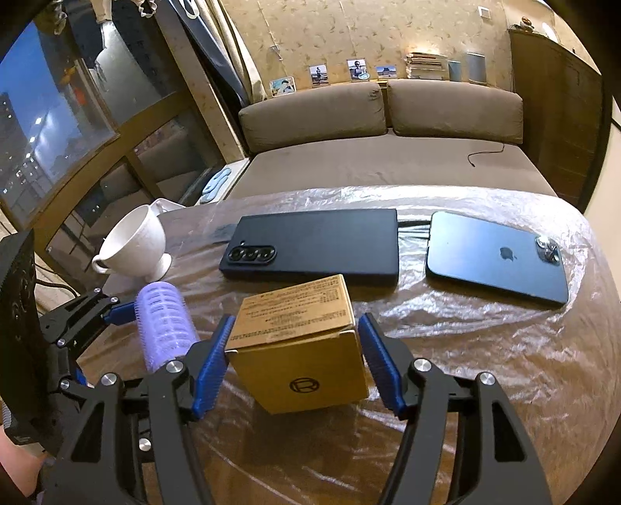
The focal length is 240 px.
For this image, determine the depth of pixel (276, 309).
Depth: 10.0 cm.
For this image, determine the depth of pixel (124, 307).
Depth: 14.3 cm.
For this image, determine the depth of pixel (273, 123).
Depth: 135.1 cm.
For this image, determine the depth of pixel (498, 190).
Depth: 18.4 cm.
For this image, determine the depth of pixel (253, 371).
Depth: 9.4 cm.
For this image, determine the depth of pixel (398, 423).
Depth: 10.6 cm.
